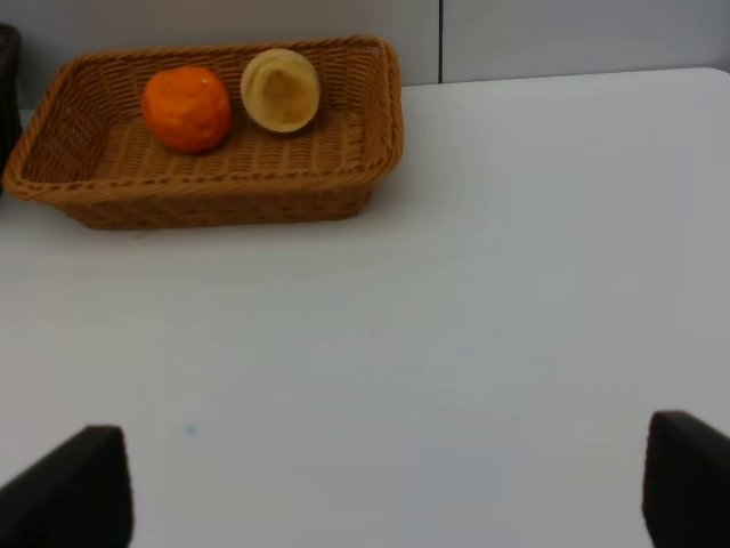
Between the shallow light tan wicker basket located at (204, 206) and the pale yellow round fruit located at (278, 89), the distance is 12.2 centimeters.
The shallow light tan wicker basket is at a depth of 52.4 centimeters.
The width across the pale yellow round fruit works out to 6.5 centimeters.
